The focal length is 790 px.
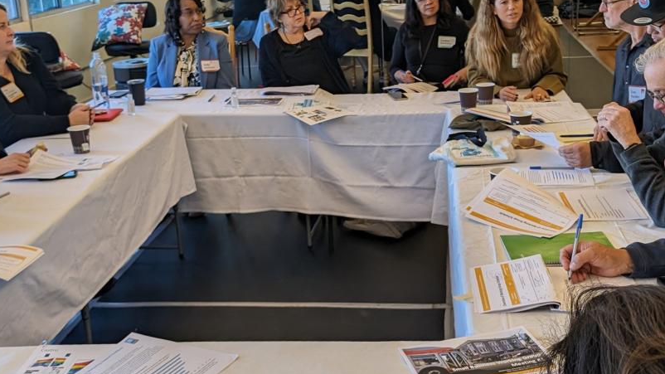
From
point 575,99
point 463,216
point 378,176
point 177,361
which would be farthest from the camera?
point 575,99

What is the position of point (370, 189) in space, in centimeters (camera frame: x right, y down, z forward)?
(19, 1, 393)

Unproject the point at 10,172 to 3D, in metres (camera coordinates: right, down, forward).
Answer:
(-1.13, -0.05, 2.80)

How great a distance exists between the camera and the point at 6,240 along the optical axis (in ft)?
7.24

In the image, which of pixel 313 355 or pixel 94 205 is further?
pixel 94 205

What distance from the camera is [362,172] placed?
389 cm

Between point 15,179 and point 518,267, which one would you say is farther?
point 15,179

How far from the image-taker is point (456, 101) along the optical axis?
3.92m

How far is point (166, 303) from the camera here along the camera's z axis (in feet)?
11.4

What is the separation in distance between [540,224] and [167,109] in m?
2.34

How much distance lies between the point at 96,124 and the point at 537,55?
2.16 meters

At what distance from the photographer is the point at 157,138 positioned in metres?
3.47

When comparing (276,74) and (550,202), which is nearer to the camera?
(550,202)

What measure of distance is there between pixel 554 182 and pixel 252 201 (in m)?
1.93

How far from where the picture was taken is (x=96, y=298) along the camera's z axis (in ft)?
11.6

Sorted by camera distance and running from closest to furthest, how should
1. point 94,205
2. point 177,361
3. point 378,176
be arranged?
1. point 177,361
2. point 94,205
3. point 378,176

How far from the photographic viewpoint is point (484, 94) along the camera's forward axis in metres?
3.58

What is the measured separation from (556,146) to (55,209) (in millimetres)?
1726

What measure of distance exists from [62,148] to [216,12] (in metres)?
2.51

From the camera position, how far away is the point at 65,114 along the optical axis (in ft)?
12.7

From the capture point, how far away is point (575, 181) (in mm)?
2470

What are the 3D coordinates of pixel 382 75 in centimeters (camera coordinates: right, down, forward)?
(36, -80, 561)

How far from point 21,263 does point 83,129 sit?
1.13 m
